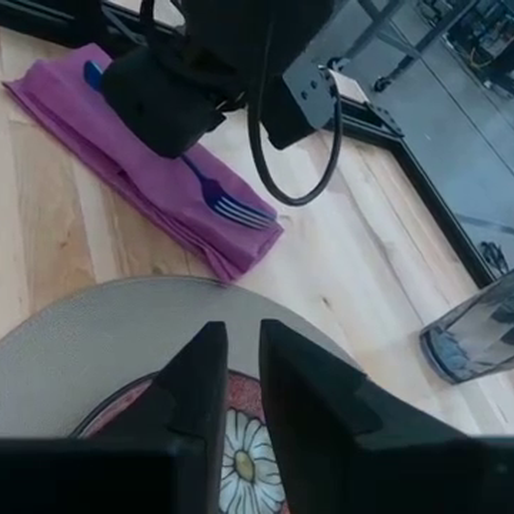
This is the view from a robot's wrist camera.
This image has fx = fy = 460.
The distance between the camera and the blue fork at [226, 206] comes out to 15.4 inches.
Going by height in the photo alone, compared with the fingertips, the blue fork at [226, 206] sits higher.
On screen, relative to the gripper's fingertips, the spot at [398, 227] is higher.
